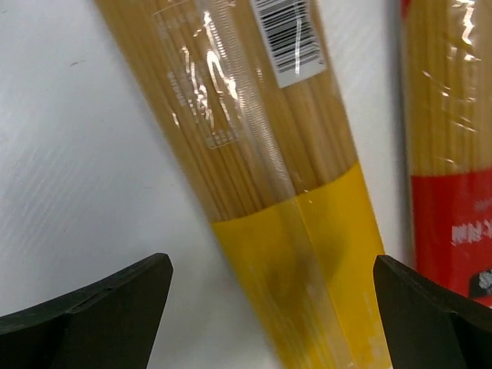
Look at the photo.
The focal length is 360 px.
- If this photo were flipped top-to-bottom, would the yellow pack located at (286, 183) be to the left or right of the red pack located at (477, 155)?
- Left.
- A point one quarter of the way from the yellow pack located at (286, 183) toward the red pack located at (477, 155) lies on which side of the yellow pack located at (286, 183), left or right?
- Right.
